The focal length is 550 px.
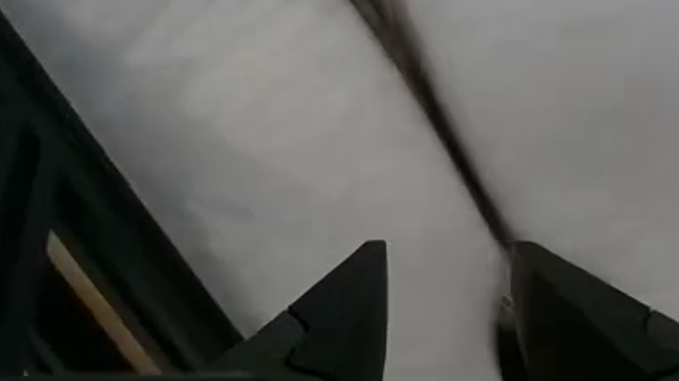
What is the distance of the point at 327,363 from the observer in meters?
0.063

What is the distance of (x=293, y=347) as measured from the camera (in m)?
0.066

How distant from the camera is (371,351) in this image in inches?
3.28

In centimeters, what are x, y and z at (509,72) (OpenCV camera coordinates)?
(5.2, -3.6, 16.4)

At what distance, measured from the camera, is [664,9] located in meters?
0.142

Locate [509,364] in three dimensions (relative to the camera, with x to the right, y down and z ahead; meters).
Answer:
(0.063, 0.064, 0.198)

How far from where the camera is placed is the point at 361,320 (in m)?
0.075

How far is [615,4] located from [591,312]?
0.111m

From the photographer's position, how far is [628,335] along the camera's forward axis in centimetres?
6.5

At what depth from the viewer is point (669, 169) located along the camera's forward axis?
0.154 metres

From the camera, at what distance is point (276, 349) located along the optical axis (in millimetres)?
66

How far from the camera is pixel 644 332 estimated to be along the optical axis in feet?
0.214

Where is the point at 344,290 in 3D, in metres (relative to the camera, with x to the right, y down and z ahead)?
(0.001, 0.015, 0.083)
